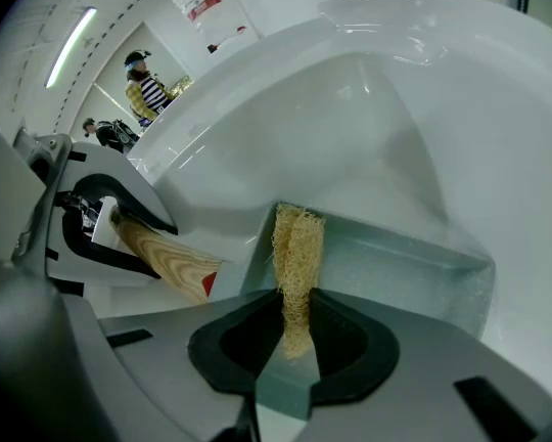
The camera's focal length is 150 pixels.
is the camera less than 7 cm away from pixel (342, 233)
no
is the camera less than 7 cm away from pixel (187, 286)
no
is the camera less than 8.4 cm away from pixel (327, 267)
no
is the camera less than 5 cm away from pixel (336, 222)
no
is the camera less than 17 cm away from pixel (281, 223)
yes
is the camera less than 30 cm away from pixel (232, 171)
yes
